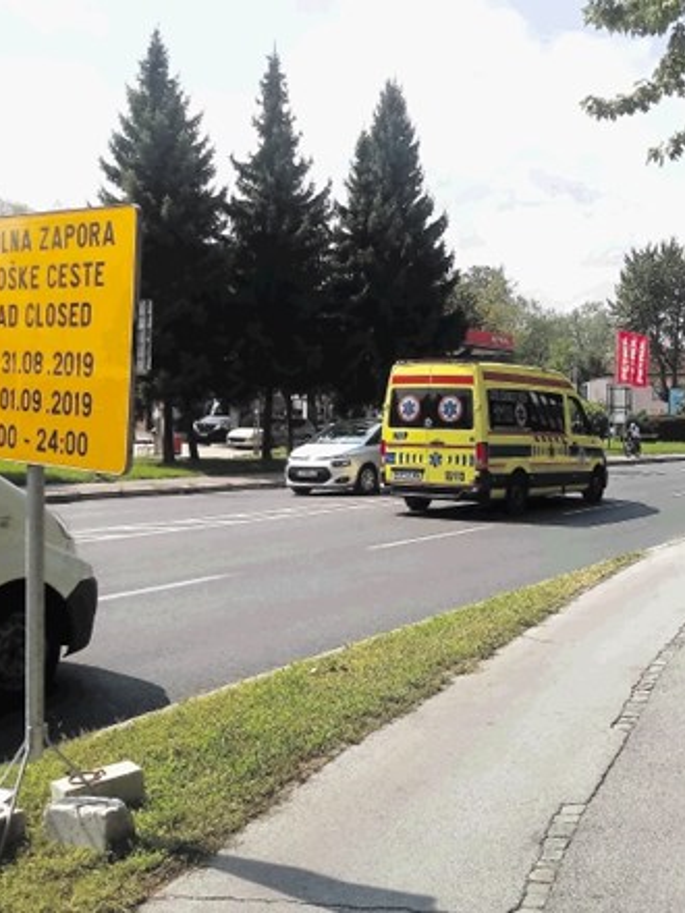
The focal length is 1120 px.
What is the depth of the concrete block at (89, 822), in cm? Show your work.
Edge pixels: (44, 825), (134, 825)
Physical span ≈ 32.2 cm
Apparent span = 134 - 44 = 90 px
Depth = focal length · physical span / apparent span = 1120 · 32.2 / 90 = 400.7 cm
